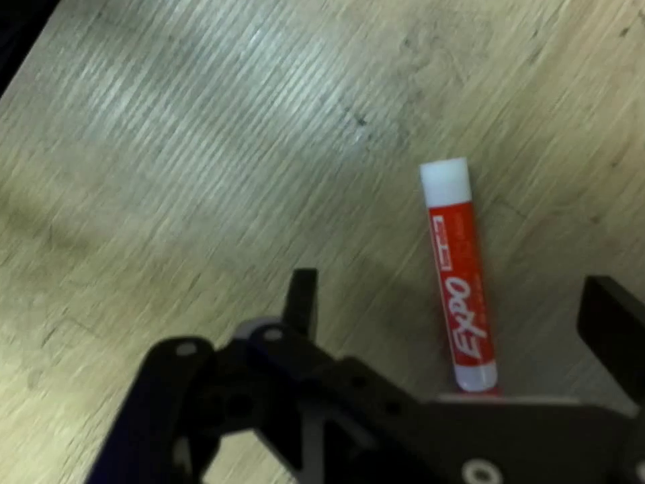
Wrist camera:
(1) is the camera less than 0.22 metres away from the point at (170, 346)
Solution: Yep
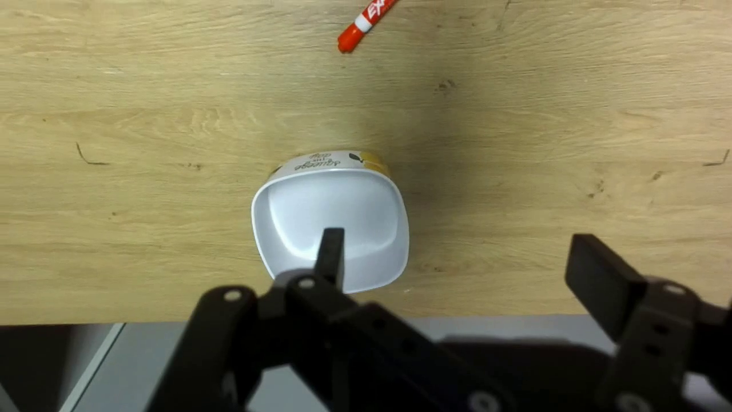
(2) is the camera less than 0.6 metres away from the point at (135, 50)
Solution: Yep
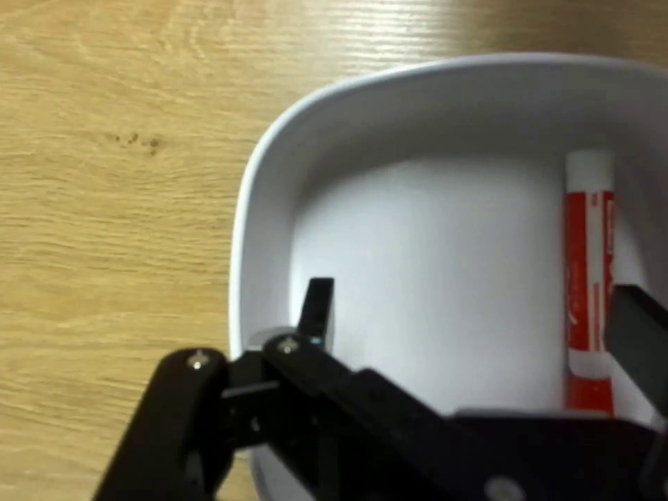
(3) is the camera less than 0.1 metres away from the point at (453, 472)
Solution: Yep
